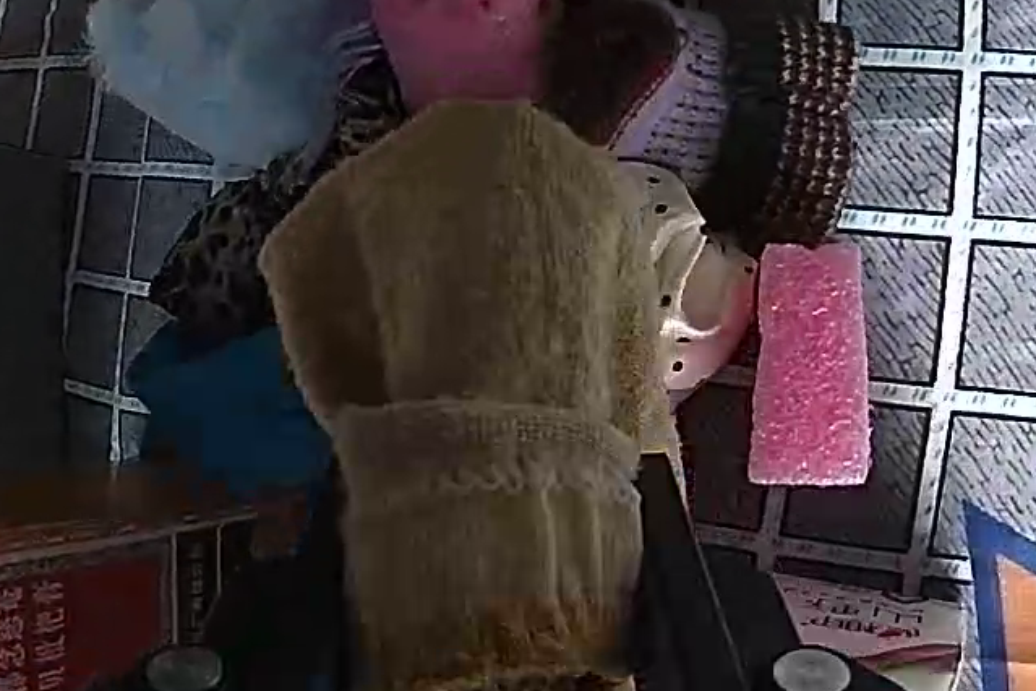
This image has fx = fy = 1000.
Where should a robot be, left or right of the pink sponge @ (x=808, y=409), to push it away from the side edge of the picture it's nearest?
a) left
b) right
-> b
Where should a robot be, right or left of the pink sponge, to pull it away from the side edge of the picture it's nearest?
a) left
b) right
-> a
